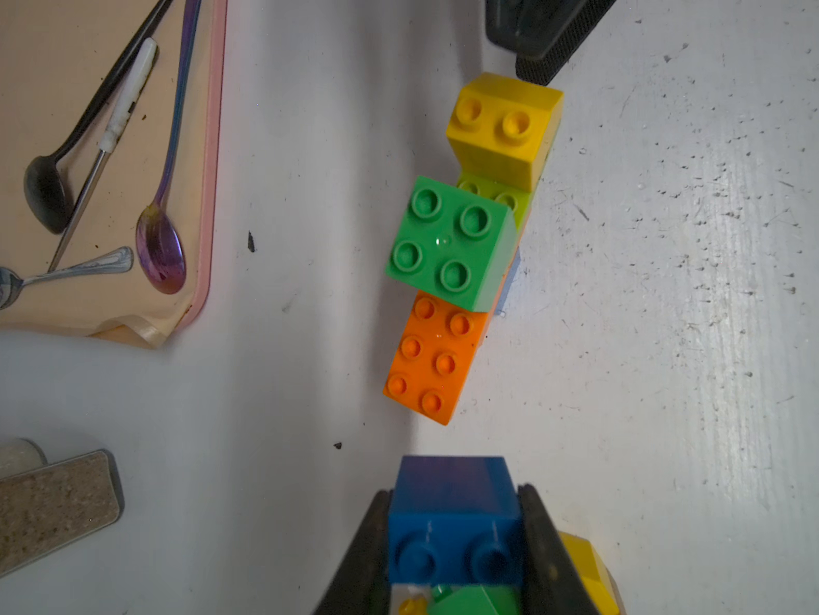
What's the camera depth reading for the small blue brick at (x=456, y=529) in m? Roughly is fine.
Answer: 0.08 meters
What's the camera depth reading for the green brick at (x=456, y=239) in m? Roughly is fine.
Answer: 0.11 meters
What's the camera depth reading for the yellow brick at (x=508, y=113) in m? Roughly is fine.
Answer: 0.11 meters
Grasp planning: width of the small blue brick at (x=456, y=529) in m? Roughly is fine.
Answer: 0.03 meters
